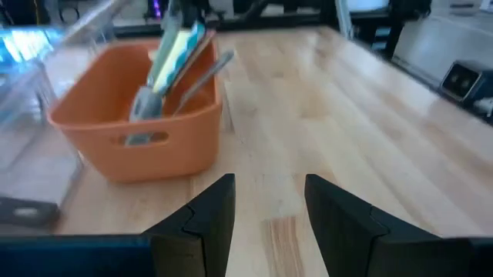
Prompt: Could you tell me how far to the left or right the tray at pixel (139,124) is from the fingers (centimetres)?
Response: left: 9.4

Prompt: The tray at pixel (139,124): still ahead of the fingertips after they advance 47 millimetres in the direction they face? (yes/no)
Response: yes

